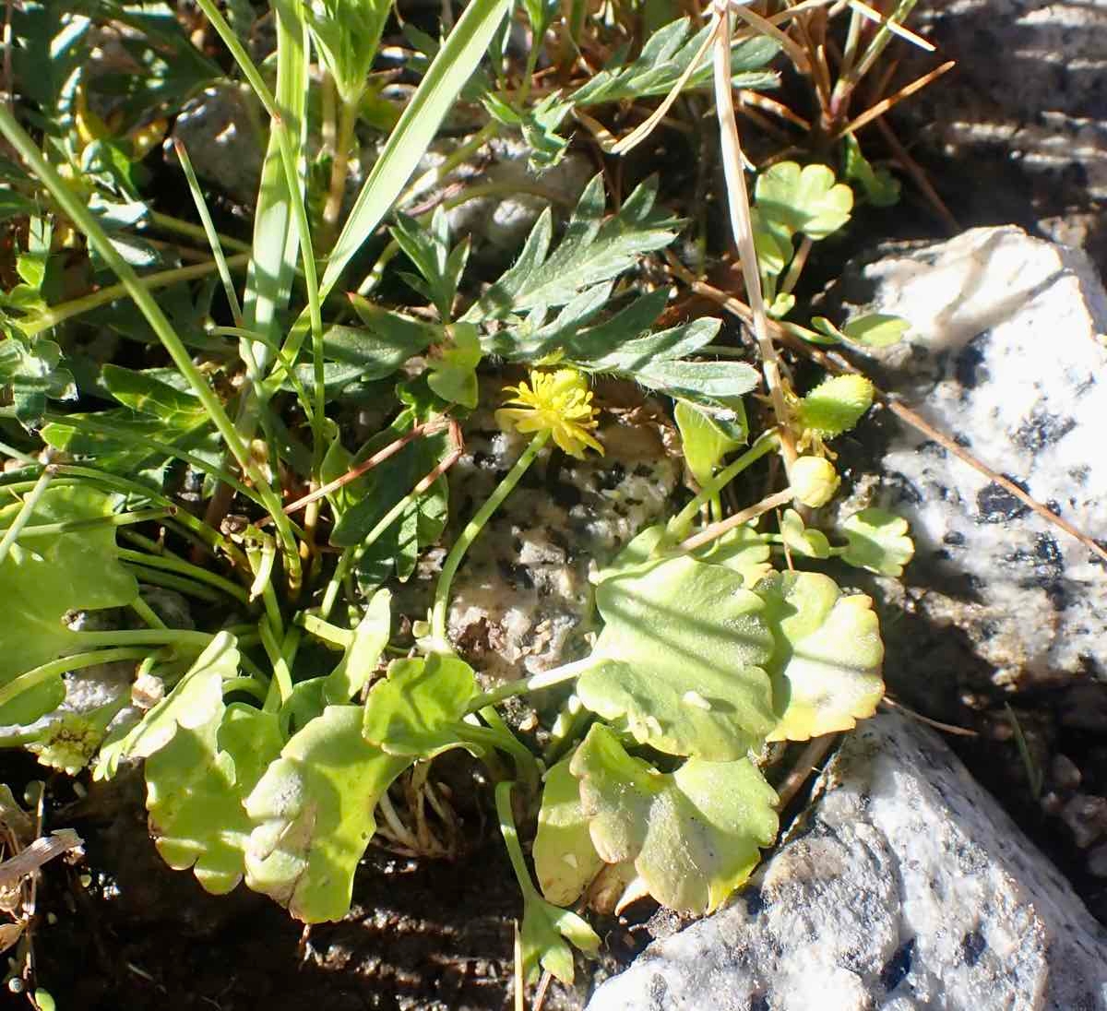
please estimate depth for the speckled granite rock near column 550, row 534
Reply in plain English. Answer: Maybe 15.9 cm.
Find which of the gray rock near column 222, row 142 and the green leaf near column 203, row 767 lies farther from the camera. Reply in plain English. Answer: The gray rock, it's more distant.
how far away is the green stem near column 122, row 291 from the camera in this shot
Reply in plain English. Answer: It's about 15.2 cm away.
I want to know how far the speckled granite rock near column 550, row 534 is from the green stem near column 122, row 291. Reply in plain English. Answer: My estimate is 4.9 cm.
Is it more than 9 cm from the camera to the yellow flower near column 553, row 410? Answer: Yep
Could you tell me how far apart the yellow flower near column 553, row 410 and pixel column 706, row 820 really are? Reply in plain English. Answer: About 4.1 cm, straight-line.
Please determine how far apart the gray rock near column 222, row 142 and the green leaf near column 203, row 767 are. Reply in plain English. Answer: 7.1 cm or so.
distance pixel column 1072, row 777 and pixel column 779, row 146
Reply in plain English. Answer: I'd say 7.7 cm.
